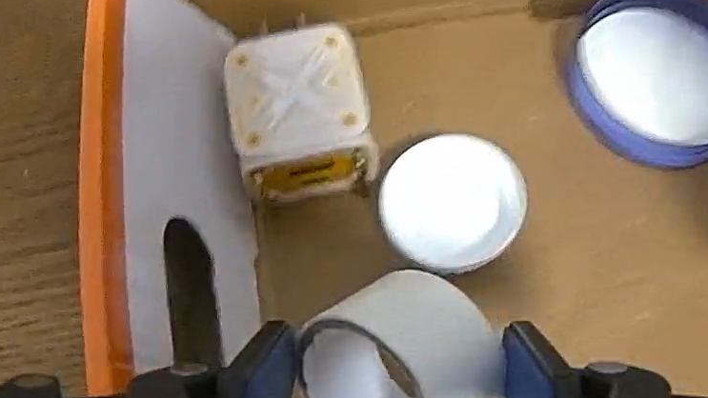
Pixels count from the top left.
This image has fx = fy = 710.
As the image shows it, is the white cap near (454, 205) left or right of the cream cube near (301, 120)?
right
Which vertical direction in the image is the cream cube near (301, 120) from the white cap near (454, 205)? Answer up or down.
up
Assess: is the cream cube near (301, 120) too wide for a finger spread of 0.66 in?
yes
